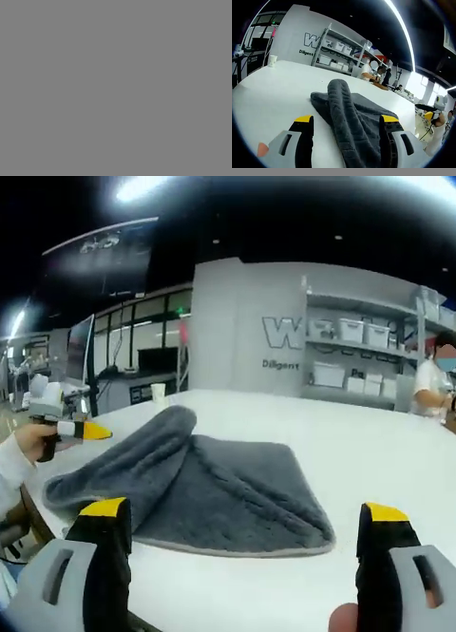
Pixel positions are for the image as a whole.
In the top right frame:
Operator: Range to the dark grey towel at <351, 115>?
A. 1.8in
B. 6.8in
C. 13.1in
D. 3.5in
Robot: B
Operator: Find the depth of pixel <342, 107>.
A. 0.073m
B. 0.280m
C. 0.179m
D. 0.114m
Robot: C
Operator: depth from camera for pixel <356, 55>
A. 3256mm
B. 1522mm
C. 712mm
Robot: A
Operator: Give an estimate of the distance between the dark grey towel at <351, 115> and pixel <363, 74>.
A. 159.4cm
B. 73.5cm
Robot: A
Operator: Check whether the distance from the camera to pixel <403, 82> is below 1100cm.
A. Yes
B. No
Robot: A
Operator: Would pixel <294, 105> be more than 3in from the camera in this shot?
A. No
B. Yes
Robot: B
